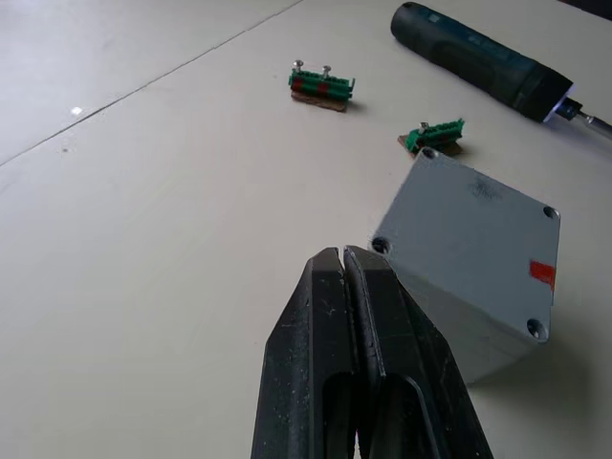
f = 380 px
The spot at (224, 36) lies at a distance from the box @ (474, 260) of about 29.0 cm.
The spot at (557, 84) lies at a distance from the spot at (357, 288) of about 31.4 cm.
The spot at (127, 121) lies at a distance from the spot at (519, 66) of about 30.3 cm.
The spot at (289, 310) lies at a distance from the spot at (366, 128) of about 23.3 cm.
The scene depth at the box @ (474, 260) is 14.5 cm.
As far as I can tell, the spot at (357, 288) is 7.6 cm from the camera.
